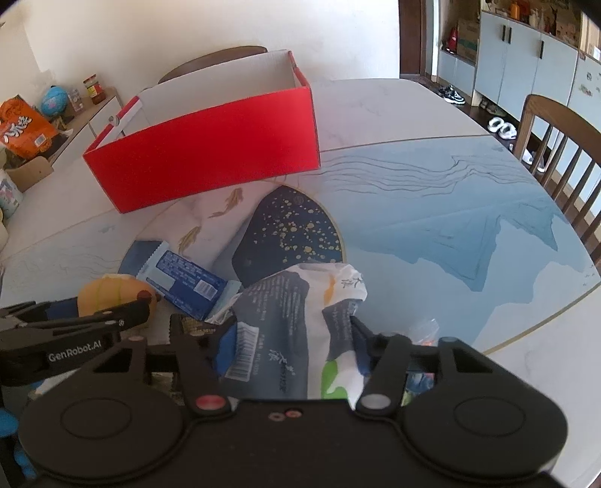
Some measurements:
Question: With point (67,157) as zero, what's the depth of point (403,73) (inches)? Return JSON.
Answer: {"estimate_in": 69.6}

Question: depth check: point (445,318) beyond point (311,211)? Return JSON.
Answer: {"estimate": false}

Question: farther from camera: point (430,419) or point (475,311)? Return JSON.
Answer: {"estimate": "point (475,311)"}

